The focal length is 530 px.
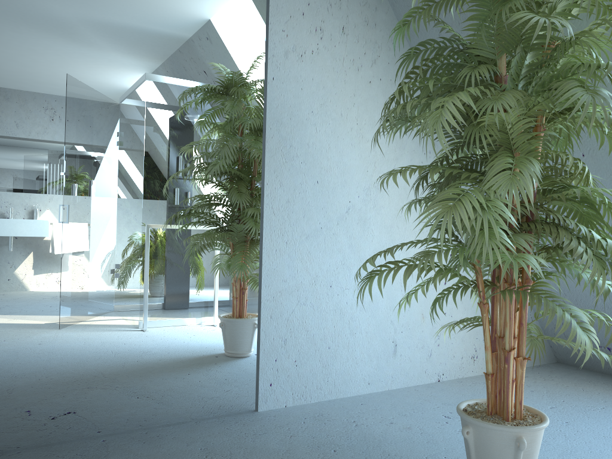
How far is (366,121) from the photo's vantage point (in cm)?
274

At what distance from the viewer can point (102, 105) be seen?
2.09 meters

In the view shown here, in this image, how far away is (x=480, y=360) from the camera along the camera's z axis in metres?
3.20

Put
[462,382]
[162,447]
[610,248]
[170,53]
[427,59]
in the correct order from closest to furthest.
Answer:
[610,248] → [427,59] → [162,447] → [170,53] → [462,382]

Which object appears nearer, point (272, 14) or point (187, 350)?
point (187, 350)

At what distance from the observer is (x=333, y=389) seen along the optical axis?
8.70ft

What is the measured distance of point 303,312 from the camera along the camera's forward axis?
2557 mm

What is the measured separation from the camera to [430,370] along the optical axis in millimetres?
2989

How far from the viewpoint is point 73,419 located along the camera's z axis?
205 cm

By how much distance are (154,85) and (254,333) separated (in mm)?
1167

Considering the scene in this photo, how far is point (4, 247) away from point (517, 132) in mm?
1792

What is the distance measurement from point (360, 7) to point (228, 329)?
5.70 feet

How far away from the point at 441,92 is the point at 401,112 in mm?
140

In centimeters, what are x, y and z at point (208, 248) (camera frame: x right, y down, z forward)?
(-43, 8, 232)

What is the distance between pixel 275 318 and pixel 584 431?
1437 mm

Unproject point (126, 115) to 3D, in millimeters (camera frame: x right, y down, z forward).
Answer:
(-725, -460, 2139)

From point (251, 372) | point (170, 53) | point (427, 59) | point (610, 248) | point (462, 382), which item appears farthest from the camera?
point (462, 382)

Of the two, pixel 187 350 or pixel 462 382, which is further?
pixel 462 382

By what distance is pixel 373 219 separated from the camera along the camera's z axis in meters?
2.77

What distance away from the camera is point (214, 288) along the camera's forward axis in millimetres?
2340

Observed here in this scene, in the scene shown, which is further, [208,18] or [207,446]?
[208,18]

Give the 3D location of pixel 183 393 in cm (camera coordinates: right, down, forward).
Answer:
(-52, 70, 227)

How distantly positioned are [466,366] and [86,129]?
241 centimetres
